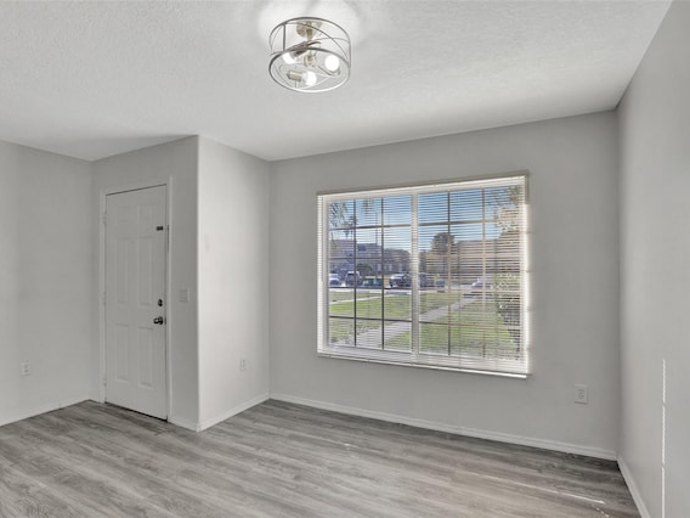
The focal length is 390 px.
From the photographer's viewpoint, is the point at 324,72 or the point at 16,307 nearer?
the point at 324,72

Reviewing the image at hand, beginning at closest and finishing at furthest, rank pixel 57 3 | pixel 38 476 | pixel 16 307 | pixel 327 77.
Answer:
pixel 57 3
pixel 327 77
pixel 38 476
pixel 16 307

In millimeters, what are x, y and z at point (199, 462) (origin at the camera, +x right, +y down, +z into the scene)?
(-1040, 1459, 2808)

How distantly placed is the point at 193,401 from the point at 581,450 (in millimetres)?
3090

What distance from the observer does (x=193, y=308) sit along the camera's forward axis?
338 cm

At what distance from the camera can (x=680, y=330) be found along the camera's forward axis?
163cm

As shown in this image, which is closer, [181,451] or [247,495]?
[247,495]

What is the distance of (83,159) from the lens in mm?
4114

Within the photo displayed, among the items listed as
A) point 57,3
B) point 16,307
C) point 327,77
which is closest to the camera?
point 57,3

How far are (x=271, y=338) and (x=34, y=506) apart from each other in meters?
2.22

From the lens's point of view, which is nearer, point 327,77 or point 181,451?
point 327,77

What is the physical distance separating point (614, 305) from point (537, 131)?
55.8 inches

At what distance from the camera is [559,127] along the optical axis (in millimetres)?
2943

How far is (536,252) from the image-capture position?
3002 mm

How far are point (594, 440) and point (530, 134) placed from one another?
2.34m

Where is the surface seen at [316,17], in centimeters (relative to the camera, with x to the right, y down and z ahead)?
(-13, -109, 177)

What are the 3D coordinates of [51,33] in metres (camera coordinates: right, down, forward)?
(-1.40, -1.08, 1.88)

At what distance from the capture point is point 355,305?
378 cm

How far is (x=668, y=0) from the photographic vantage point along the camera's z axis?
1627 millimetres

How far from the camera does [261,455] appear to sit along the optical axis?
2.92 metres

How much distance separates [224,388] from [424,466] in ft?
6.29

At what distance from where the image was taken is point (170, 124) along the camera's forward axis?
10.2ft

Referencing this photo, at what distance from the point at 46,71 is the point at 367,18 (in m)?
1.86
